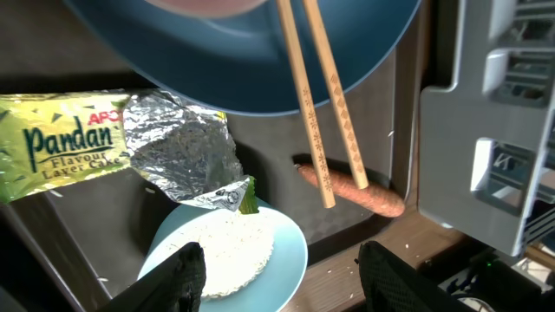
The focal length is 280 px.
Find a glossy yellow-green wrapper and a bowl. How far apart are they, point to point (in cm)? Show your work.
Glossy yellow-green wrapper: at (62, 134), depth ≈ 15.9 cm
Bowl: at (214, 60), depth ≈ 17.3 cm
Gap in the image plane ≈ 9.6 cm
Depth gap = 17.3 - 15.9 = 1.4 cm
Distance = √(gap in the image plane² + depth gap²) = √(9.6² + 1.4²) = 9.7 cm
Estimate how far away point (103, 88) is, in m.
0.16
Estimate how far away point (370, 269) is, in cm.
8.6
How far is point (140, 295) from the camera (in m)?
0.06
